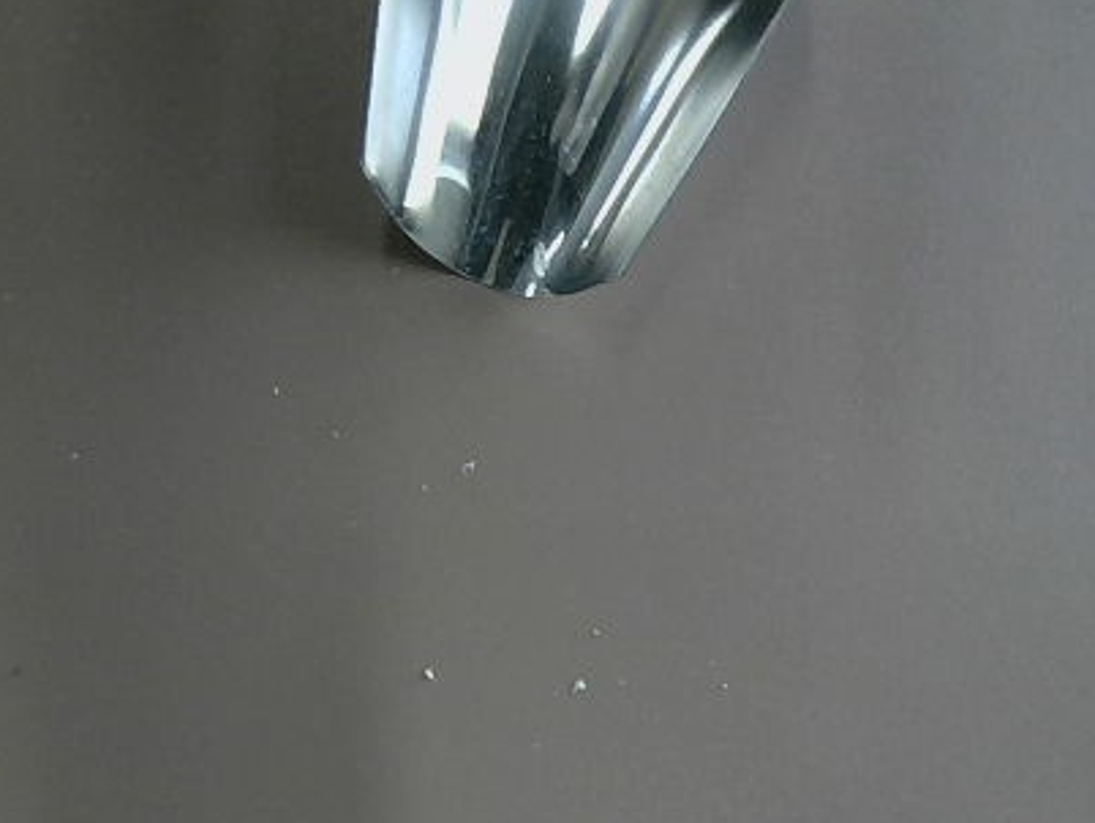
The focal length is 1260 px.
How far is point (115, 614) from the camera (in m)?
0.325
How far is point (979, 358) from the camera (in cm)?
32.8
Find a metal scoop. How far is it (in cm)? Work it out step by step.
Pixel: (581, 58)
Edge pixels: (371, 45), (745, 81)
Apparent span = sqrt((745 - 371)^2 + (81 - 45)^2) = 376 px
Physical span: about 8.7 cm
Depth = focal length * physical span / apparent span = 1260 * 8.7 / 376 = 29.2 cm
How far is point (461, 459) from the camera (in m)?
0.325
